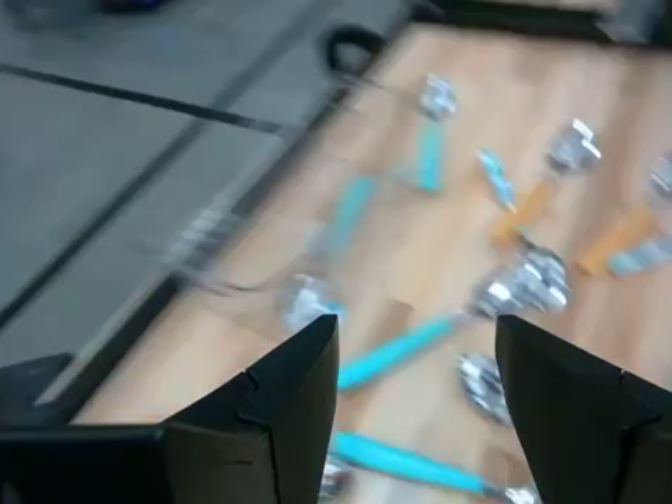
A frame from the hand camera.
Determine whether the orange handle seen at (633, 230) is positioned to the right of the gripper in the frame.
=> yes
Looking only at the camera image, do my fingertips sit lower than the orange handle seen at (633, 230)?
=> yes
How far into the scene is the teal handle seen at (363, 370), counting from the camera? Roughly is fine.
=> 37 centimetres
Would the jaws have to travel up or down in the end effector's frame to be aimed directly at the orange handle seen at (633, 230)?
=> down
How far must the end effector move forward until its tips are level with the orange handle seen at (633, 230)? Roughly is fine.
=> 31 centimetres
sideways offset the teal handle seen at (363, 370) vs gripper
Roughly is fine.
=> left 2 centimetres
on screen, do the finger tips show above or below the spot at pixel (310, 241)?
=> below
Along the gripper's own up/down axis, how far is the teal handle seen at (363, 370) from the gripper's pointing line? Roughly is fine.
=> down 16 centimetres
